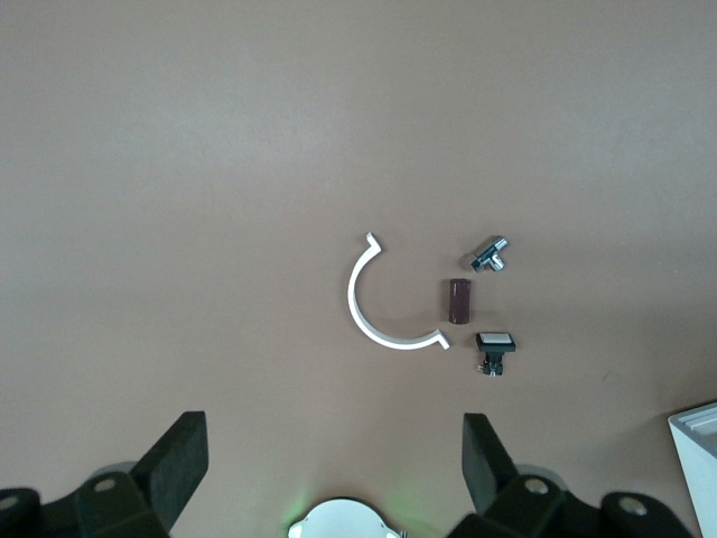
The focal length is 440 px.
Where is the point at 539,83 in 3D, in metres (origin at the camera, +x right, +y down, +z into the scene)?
(0.232, -0.249, 0.564)

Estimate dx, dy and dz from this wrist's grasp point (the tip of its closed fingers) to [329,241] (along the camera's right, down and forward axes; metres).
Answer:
(-0.036, -0.109, 0.464)

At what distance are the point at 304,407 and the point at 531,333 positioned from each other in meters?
0.366

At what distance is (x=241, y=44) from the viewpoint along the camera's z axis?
1.902ft

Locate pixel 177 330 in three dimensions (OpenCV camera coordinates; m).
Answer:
(-0.288, 0.088, 0.675)

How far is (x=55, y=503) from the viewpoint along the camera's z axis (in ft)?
0.346

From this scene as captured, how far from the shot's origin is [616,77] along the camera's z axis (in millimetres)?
557

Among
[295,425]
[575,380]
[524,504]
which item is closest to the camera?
[524,504]

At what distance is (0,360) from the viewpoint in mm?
707

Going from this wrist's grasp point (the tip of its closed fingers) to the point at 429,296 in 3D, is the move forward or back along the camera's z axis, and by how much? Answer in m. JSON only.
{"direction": "forward", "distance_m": 0.471}

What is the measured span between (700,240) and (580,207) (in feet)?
0.561

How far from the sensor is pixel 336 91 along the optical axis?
1.916 feet

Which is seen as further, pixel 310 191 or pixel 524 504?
pixel 310 191

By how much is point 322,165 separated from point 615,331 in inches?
19.12

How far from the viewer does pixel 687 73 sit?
550 millimetres

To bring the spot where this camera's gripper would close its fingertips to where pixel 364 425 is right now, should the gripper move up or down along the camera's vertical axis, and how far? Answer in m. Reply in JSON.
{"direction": "down", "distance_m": 0.178}

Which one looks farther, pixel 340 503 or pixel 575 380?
pixel 340 503

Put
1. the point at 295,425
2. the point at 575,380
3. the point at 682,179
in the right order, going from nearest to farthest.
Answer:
the point at 682,179 < the point at 575,380 < the point at 295,425

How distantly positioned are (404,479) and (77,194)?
2.201ft

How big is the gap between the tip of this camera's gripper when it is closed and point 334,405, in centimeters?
54.0

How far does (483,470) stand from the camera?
12.3cm

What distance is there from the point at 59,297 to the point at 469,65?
0.699 meters

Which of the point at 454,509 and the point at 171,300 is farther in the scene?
the point at 454,509

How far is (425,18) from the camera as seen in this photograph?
1.830 ft

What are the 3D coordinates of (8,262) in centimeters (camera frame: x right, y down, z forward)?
(-55.1, -1.7, 67.0)

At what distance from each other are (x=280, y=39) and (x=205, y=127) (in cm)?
15.7

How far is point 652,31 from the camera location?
0.543 metres
